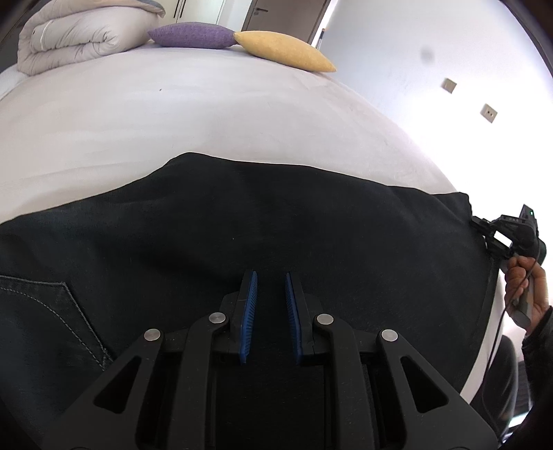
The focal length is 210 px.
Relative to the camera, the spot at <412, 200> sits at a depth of 226 mm.
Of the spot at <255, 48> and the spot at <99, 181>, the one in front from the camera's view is the spot at <99, 181>.
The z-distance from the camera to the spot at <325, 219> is 167 mm.
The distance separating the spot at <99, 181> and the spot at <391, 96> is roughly 2152 mm.
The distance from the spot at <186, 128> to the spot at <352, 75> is 2564 mm.
